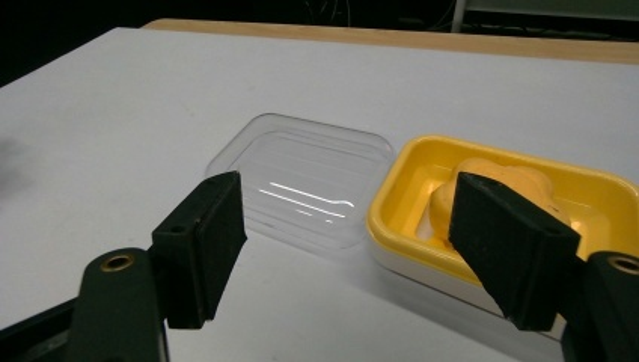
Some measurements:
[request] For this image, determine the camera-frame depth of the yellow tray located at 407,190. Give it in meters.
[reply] ~0.213 m
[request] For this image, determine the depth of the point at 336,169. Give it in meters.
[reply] ~0.258 m
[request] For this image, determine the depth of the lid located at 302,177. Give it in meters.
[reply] ~0.258 m
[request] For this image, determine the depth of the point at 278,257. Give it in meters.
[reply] ~0.211 m
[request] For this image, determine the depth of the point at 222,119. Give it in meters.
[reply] ~0.328 m
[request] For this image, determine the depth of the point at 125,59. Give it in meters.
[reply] ~0.468 m
